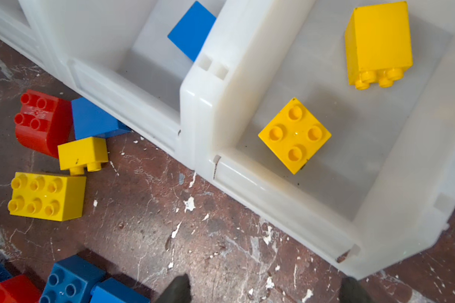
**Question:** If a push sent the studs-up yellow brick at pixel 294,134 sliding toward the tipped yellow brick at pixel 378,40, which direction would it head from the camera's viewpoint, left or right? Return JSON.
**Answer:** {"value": "right"}

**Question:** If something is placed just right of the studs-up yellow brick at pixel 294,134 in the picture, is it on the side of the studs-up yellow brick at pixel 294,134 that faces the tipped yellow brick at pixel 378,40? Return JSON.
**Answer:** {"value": "yes"}

